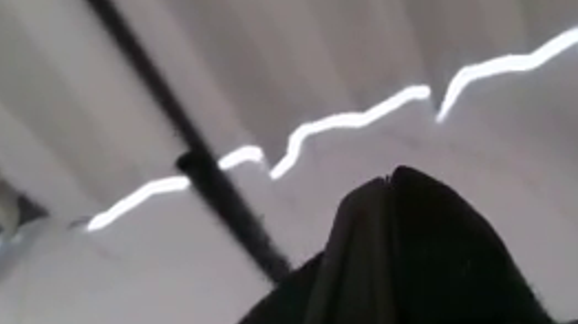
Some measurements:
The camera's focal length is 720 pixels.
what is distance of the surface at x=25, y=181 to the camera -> Approx. 68.8 inches
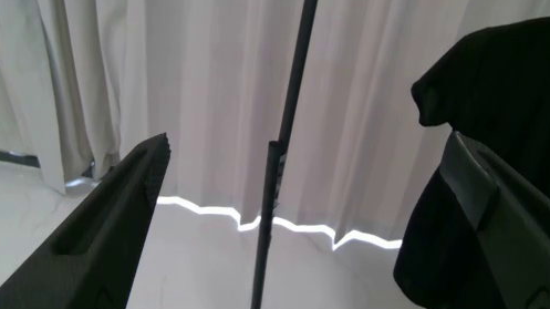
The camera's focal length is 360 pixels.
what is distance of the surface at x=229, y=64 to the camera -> Approx. 54.6 inches
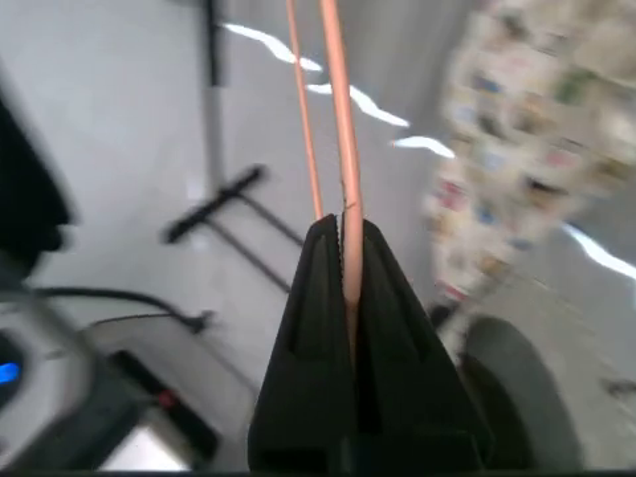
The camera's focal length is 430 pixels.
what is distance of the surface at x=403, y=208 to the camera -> Approx. 57.9 inches
